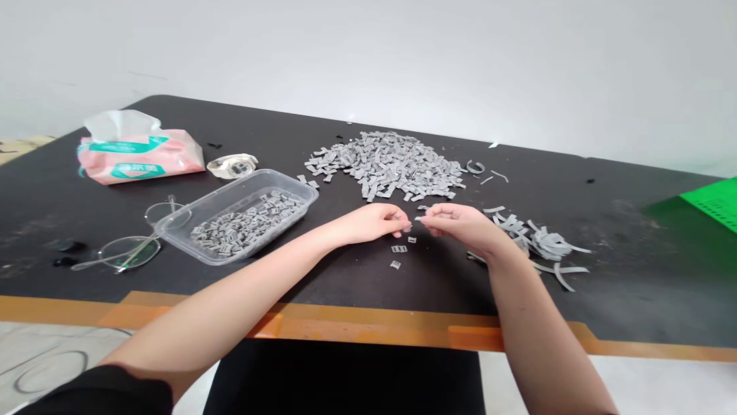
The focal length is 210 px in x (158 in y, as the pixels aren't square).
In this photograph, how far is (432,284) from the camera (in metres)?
0.31

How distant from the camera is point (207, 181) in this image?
0.38 m

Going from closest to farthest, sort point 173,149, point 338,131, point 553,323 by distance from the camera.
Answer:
point 553,323 < point 173,149 < point 338,131

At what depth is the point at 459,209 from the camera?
294 mm

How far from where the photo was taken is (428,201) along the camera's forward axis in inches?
16.05

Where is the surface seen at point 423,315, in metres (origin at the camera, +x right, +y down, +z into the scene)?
(0.071, 0.185, 0.273)

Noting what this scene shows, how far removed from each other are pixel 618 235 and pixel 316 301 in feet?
1.97

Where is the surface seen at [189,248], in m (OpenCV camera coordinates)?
(-0.202, 0.061, 0.246)

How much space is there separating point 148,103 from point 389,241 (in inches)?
24.93

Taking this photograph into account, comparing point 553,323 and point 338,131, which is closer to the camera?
point 553,323

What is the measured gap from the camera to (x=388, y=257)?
318mm

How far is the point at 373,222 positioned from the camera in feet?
0.86

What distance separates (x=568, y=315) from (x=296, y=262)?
1.294 ft

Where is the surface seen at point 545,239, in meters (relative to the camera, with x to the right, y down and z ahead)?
(0.315, 0.076, 0.364)

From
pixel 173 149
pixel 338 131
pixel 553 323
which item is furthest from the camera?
pixel 338 131

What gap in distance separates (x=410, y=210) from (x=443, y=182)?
0.400ft

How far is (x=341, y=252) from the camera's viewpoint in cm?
31.8

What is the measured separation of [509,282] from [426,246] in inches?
4.97

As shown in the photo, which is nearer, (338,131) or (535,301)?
(535,301)

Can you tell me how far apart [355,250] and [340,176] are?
200mm

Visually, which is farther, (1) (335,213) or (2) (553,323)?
(1) (335,213)

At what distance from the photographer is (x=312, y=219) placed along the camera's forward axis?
0.36m

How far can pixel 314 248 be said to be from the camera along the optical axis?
23.7 cm
